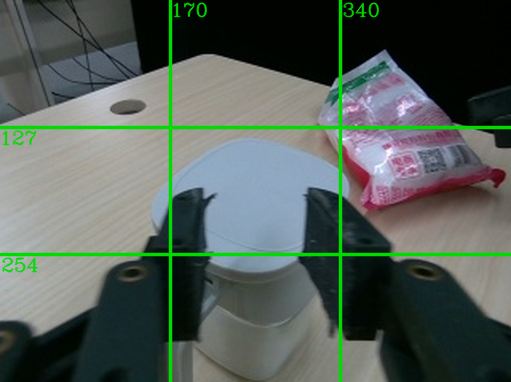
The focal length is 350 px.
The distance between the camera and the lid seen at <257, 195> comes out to 15.6 cm.
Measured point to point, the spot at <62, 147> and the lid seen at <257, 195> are 31.5 cm apart.
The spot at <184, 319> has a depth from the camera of 7.8 cm.
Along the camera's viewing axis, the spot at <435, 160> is 31.1 cm out.
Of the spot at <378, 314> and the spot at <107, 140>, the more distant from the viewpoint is the spot at <107, 140>.
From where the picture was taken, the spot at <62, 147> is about 37.5 cm away.
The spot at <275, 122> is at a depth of 45.5 cm.
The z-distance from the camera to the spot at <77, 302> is 22.4 cm.
